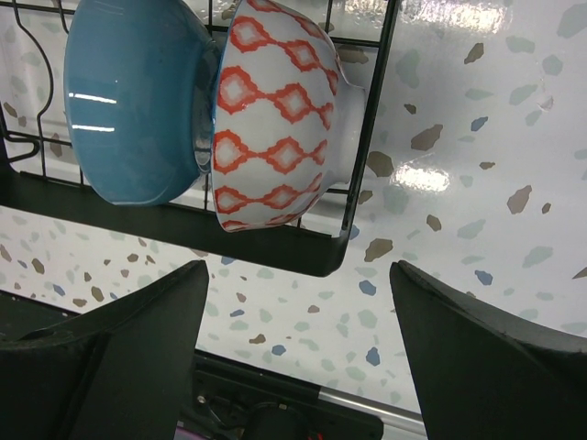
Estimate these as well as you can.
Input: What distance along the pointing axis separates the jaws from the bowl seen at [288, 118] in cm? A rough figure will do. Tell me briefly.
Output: Around 4 cm forward.
